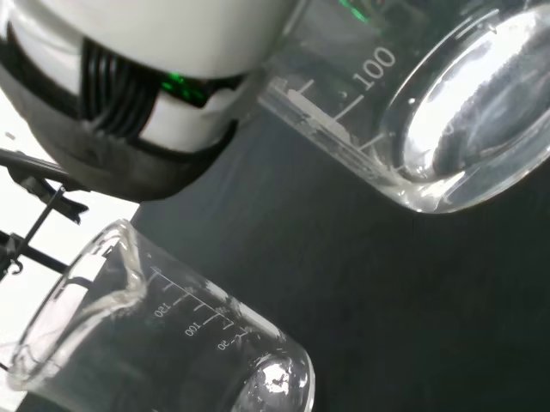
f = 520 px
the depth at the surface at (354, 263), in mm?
240
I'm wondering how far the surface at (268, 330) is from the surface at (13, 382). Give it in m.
0.091
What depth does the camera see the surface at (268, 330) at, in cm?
21.0
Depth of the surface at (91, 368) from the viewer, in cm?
17.0
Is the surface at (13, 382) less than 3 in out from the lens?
no
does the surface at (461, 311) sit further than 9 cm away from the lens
yes
